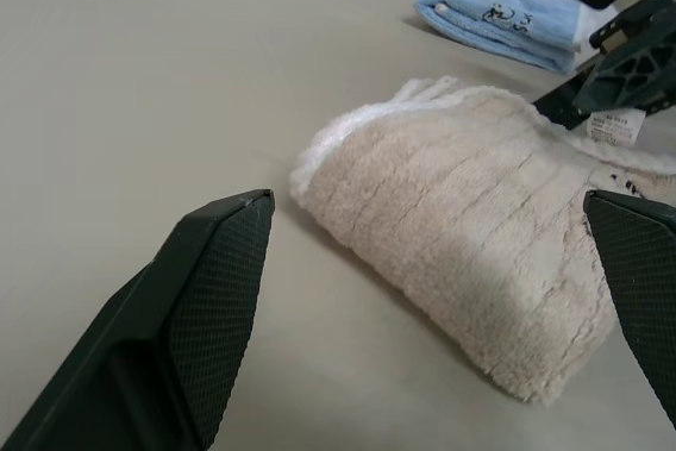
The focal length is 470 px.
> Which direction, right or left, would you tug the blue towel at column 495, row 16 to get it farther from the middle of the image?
Right
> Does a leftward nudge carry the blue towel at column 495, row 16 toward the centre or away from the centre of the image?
Toward the centre
